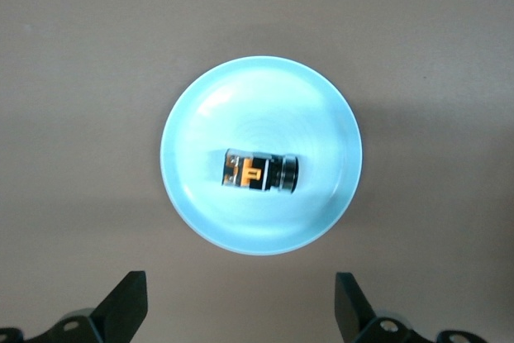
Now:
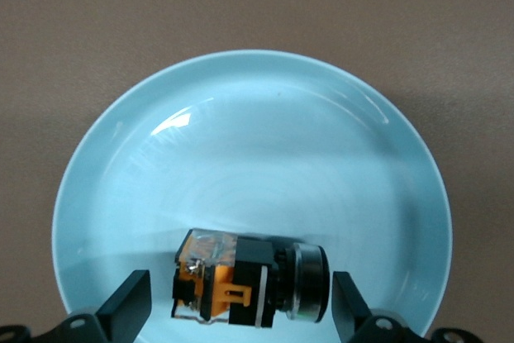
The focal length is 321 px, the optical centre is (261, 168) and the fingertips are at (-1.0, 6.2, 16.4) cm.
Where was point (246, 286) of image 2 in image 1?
[258, 168]
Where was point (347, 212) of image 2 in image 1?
[311, 142]
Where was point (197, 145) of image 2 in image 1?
[234, 104]
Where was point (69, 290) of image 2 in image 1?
[168, 172]
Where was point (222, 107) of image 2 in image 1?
[248, 86]
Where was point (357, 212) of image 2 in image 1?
[317, 144]
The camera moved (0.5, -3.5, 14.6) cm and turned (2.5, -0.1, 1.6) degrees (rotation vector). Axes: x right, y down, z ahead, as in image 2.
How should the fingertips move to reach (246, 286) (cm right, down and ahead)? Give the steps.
In image 1: (258, 168)
Lens distortion: small
Corrected for the turn = (258, 168) rotated by (-2.5, 0.1, -1.6) degrees = (259, 182)
Parallax in y = 182 - 286 = -104 px
Pixels from centre = 182 - 168 = 14 px
Depth = (focal length * move down - pixels from centre * move ahead) / parallax = (321 * (-3.5) - 14 * 14.6) / (-104) = (-1123.5 - 204.4) / (-104) = -1327.9 / (-104) = 12.8 cm
Right of the camera = (x - centre x) * depth / focal length = (246 - 261) * 12.8 / 321 = -0.6 cm
Down from the camera = (y - centre y) * depth / focal length = (286 - 168) * 12.8 / 321 = 4.7 cm
Offset = (right, down, depth) - fingertips = (-0.6, 4.7, 12.8) - (-1.0, 6.2, 16.4) = (0.4, -1.5, -3.6) cm
Between the fingers? no
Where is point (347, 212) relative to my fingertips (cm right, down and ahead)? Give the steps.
In image 1: (311, 142)
Lens distortion: small
Corrected for the turn = (311, 142) rotated by (-2.5, 0.1, -1.6) degrees = (311, 155)
Parallax in y = 155 - 212 = -57 px
Pixels from centre = 155 - 168 = -13 px
Depth = (focal length * move down - pixels from centre * move ahead) / parallax = (321 * (-3.5) - (-13) * 14.6) / (-57) = (-1123.5 - (-189.8)) / (-57) = -933.7 / (-57) = 16.4 cm
Right of the camera = (x - centre x) * depth / focal length = (347 - 261) * 16.4 / 321 = 4.4 cm
Down from the camera = (y - centre y) * depth / focal length = (212 - 168) * 16.4 / 321 = 2.2 cm
Offset = (right, down, depth) - fingertips = (4.4, 2.2, 16.4) - (-1.0, 6.2, 16.4) = (5.4, -4.0, 0.0) cm
Between the fingers? no
